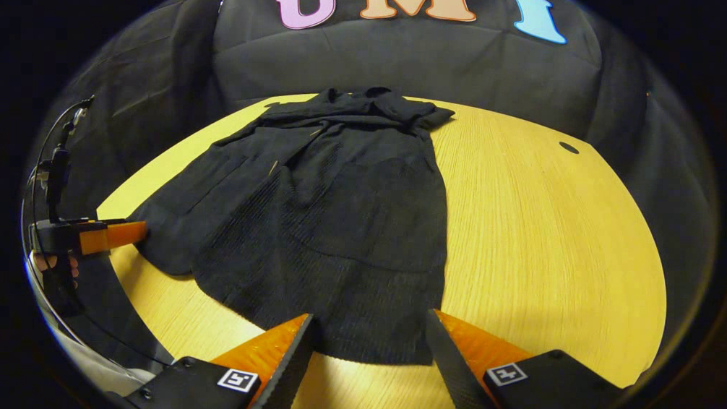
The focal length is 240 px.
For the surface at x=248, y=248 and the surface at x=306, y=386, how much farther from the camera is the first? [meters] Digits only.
0.089

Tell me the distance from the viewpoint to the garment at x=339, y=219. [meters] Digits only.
0.219

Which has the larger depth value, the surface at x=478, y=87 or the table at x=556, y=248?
surface at x=478, y=87

